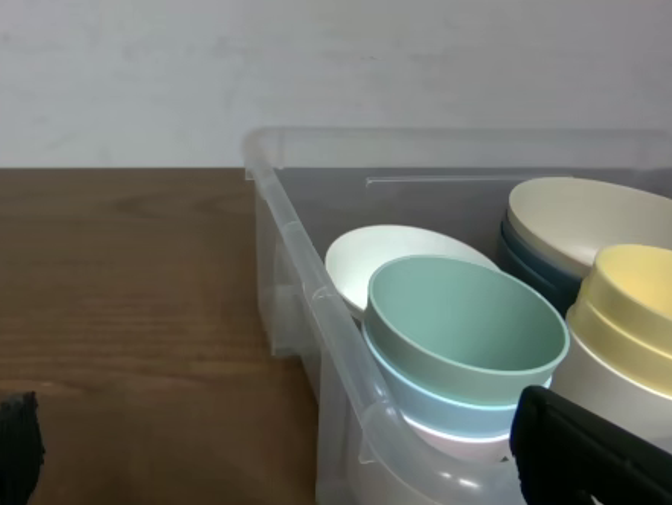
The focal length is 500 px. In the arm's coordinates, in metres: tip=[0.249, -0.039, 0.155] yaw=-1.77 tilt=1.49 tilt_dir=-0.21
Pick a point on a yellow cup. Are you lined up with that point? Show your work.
Yellow cup: pixel (668, 298)
Spot straight below the gripper: below the image
Gap right in the image ≈ 0.215 m
Gap up in the image ≈ 0.138 m
Image right, in the arm's axes = (cos(yaw), sin(yaw)) = (cos(-1.77), sin(-1.77)) = (-0.198, -0.980)
Image up, in the arm's axes = (-sin(yaw), cos(yaw)) = (0.980, -0.198)
Move = gap right × image right + gap up × image up = 0.215 × (-0.198, -0.980) + 0.138 × (0.980, -0.198) = (0.093, -0.238) m
Goal = tip + move = (0.249, -0.039) + (0.093, -0.238) = (0.342, -0.277) m
Length of the move = √(0.093² + (-0.238)²) = 0.256 m
Lined up (within 0.02 m)? 0.256 ≥ 0.02, so no
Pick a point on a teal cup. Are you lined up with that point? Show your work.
Teal cup: pixel (465, 330)
Spot straight below the gripper: below the image
Gap right in the image ≈ 0.100 m
Gap up in the image ≈ 0.112 m
Image right, in the arm's axes = (cos(yaw), sin(yaw)) = (cos(-1.77), sin(-1.77)) = (-0.198, -0.980)
Image up, in the arm's axes = (-sin(yaw), cos(yaw)) = (0.980, -0.198)
Move = gap right × image right + gap up × image up = 0.100 × (-0.198, -0.980) + 0.112 × (0.980, -0.198) = (0.090, -0.120) m
Goal = tip + move = (0.249, -0.039) + (0.090, -0.120) = (0.339, -0.159) m
Length of the move = √(0.090² + (-0.120)²) = 0.150 m
Lined up (within 0.02 m)? 0.150 ≥ 0.02, so no
